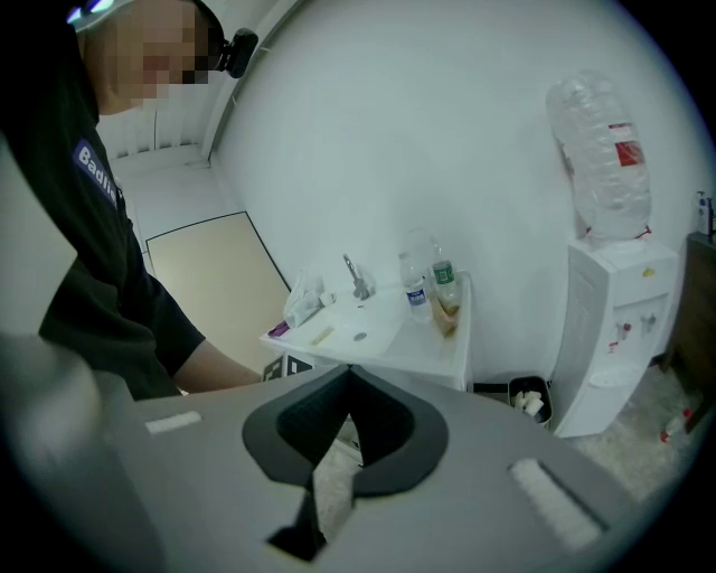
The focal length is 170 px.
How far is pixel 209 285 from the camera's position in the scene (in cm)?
104.5

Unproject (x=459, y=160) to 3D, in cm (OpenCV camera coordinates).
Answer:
(37.5, -44.6, 47.9)

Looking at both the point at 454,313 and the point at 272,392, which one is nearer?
the point at 272,392

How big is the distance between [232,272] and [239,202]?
0.783 m

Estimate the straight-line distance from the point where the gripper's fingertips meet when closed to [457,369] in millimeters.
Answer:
282

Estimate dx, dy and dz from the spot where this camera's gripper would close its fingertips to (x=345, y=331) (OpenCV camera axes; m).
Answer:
(-0.057, 0.226, 0.828)

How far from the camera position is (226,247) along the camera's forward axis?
1.203 m

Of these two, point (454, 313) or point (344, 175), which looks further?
point (344, 175)

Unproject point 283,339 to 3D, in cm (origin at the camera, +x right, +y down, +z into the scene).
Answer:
(-39.0, 30.5, 83.8)

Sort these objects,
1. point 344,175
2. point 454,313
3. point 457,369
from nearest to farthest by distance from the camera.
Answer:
point 457,369 < point 454,313 < point 344,175

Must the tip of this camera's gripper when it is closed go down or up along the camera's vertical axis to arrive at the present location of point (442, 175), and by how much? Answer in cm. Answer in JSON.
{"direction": "up", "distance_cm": 46.1}

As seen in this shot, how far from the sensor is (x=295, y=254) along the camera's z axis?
121.2 cm

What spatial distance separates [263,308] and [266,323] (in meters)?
0.132

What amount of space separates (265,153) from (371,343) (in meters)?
1.450

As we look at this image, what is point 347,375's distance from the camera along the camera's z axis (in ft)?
0.319

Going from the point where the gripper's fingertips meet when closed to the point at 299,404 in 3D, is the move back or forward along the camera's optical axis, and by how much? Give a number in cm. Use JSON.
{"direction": "back", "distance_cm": 4.5}

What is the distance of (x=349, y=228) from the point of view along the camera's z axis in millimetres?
865

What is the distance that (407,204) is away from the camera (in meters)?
0.656

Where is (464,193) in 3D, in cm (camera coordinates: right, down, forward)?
(40.2, -33.3, 51.9)

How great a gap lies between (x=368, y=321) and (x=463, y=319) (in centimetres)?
51.3

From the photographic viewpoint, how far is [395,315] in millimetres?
753

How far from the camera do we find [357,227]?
0.836 m

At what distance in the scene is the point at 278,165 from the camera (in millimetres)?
953

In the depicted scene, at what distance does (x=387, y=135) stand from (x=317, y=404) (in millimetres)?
851

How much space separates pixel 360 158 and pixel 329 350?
82.0 centimetres

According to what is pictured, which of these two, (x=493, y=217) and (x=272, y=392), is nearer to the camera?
(x=272, y=392)

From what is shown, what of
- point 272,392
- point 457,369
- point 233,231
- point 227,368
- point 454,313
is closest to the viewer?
point 272,392
